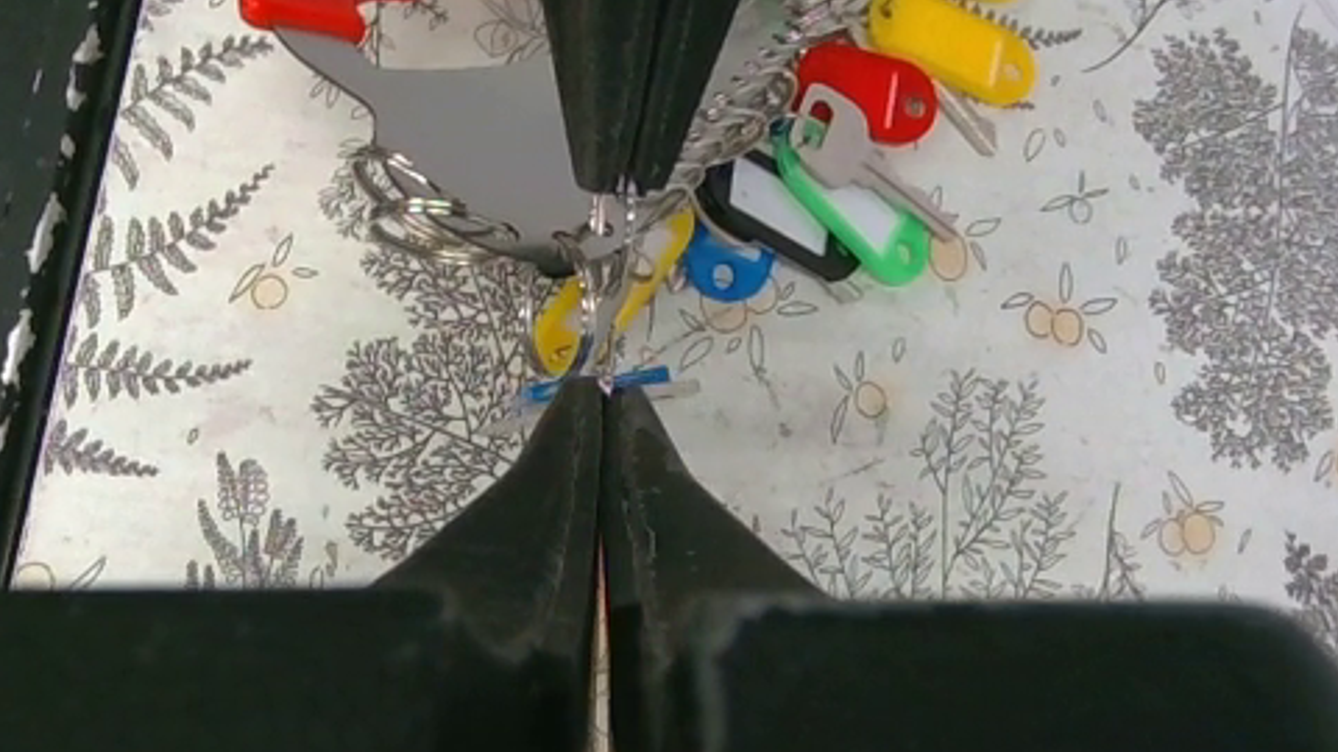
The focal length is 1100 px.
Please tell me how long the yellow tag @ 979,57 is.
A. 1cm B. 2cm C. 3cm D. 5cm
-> D
